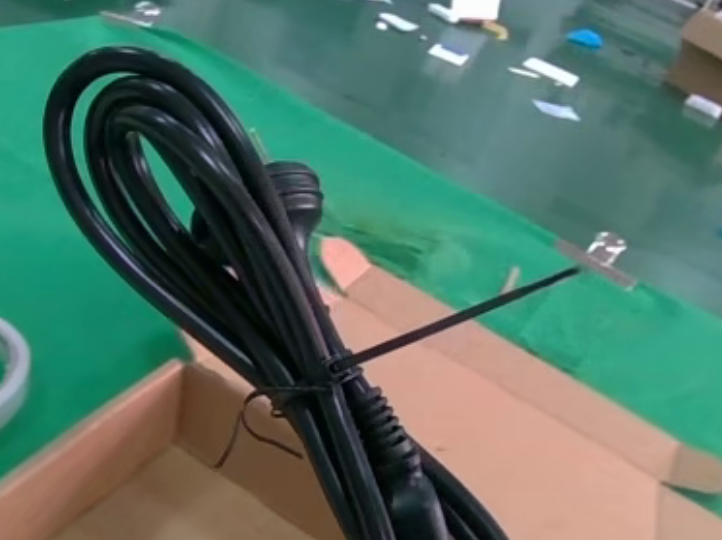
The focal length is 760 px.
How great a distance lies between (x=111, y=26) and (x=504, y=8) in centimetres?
406.0

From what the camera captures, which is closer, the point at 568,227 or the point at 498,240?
the point at 498,240

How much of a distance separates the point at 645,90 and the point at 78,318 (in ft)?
13.430

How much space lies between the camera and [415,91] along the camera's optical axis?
306.9 cm

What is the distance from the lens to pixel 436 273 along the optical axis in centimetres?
56.3

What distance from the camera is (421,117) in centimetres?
288.0

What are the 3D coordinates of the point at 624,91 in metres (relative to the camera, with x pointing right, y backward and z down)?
(1.355, -3.899, -0.915)

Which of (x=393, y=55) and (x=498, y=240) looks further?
(x=393, y=55)

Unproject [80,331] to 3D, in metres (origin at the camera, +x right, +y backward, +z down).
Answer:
(-0.153, -0.415, 0.034)

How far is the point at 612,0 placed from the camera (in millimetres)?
5412

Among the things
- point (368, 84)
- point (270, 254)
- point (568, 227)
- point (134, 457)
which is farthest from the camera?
point (368, 84)

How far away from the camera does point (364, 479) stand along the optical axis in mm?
132

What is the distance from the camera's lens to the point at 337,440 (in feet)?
0.436

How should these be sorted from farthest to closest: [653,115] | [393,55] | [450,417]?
[653,115] → [393,55] → [450,417]

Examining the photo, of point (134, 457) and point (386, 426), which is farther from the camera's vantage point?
point (134, 457)

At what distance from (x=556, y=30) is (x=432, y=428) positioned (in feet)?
14.658

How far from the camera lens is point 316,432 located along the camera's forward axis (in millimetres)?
134

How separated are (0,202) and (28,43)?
0.862ft

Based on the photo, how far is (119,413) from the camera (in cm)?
31.4

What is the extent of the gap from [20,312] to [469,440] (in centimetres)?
25.2

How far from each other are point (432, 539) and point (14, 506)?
0.661 ft

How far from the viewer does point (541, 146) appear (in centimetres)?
302.5

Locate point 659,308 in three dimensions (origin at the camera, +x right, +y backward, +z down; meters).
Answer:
(0.245, -0.619, 0.032)
